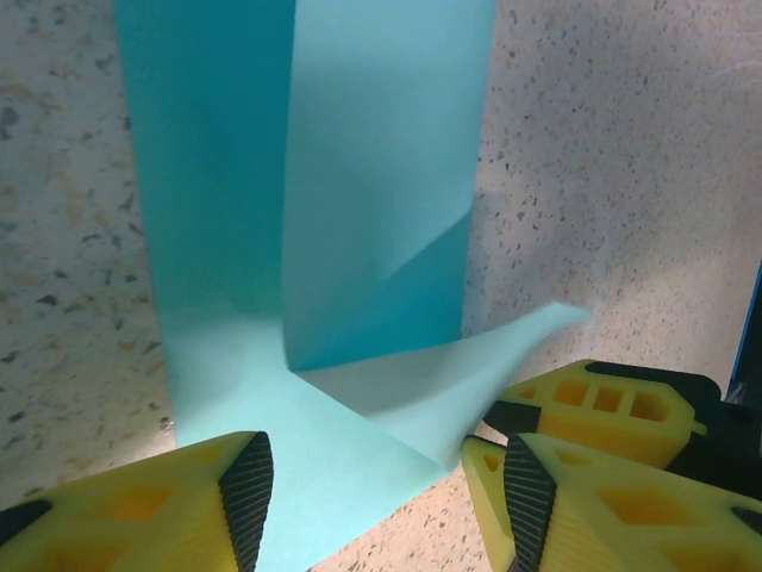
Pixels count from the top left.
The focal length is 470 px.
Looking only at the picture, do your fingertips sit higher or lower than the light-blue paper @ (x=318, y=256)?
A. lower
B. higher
A.
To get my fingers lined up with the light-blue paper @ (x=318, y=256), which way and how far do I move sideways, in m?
0.018 m to the left.
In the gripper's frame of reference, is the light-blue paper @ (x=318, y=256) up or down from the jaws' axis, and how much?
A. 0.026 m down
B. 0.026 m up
B.
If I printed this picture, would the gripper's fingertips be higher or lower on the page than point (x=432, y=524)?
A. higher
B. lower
A.
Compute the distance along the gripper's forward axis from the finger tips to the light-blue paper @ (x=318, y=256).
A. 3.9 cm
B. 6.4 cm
A.
